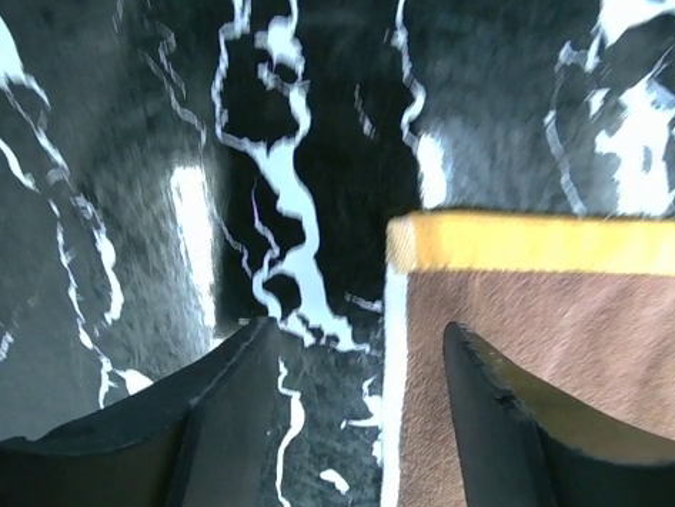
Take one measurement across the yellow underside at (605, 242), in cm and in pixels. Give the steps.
Real span ≈ 1.5 cm
Endpoints: (604, 271), (606, 220)
Span in pixels = √((606 − 604)² + (271 − 220)²) = 51 px
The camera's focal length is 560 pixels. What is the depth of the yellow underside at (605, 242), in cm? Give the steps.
Depth = focal length × real span ÷ span in pixels = 560 × 1.5 ÷ 51 = 16.5 cm
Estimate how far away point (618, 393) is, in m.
0.178
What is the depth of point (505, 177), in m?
0.151
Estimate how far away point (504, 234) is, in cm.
15.6
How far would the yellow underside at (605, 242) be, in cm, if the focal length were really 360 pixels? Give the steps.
Depth = focal length × real span ÷ span in pixels = 360 × 1.5 ÷ 51 = 10.6 cm
